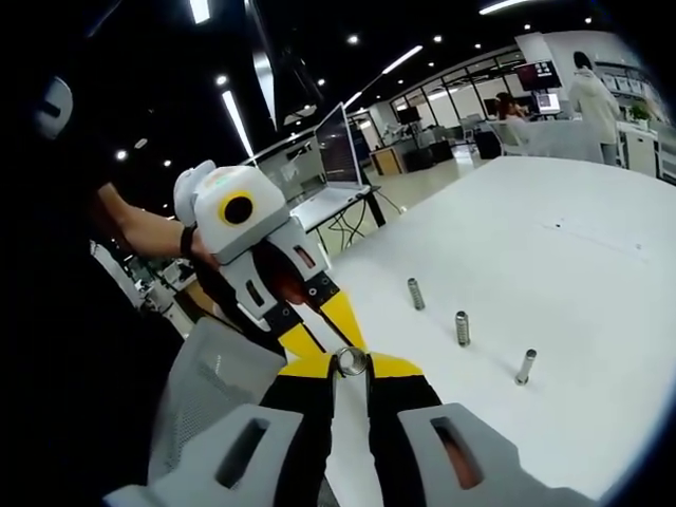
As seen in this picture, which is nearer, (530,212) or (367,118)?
(530,212)

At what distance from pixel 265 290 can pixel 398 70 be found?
6.504 m

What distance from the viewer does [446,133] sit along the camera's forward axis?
4646mm

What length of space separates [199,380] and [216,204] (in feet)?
0.817

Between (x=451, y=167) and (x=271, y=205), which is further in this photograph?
(x=451, y=167)

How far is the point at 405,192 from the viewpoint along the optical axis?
3.554 meters

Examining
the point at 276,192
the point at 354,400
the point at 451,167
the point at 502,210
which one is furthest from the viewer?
the point at 451,167

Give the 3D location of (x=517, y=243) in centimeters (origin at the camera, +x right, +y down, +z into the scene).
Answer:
(33.6, -3.0, 34.8)

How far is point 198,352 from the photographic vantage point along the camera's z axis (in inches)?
10.05

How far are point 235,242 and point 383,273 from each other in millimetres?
366

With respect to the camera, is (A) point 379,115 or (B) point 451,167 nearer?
(B) point 451,167

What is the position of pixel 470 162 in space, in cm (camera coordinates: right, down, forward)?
(249.2, -194.5, 371.2)

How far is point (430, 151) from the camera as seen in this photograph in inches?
174.29

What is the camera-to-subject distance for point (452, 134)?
15.232 ft

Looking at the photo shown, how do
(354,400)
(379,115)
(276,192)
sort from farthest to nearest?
1. (379,115)
2. (354,400)
3. (276,192)

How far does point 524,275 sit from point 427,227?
321mm

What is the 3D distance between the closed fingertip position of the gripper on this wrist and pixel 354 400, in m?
0.178

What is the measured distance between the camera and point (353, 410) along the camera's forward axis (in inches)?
9.42

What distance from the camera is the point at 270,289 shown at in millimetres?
167

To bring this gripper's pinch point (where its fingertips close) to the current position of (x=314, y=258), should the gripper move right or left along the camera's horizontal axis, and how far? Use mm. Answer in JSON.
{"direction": "left", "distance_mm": 29}

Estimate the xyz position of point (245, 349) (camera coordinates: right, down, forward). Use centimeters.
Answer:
(-17.3, 15.5, 33.3)

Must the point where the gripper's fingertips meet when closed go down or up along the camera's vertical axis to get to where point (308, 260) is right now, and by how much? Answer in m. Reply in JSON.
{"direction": "up", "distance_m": 0.060}

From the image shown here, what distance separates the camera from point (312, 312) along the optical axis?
0.476 meters

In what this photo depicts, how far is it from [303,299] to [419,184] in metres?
3.928

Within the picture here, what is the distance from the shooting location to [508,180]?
59.7cm

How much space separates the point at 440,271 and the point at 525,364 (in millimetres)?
264

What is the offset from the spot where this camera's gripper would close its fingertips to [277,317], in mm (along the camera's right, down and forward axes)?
(-53, -20, 24)
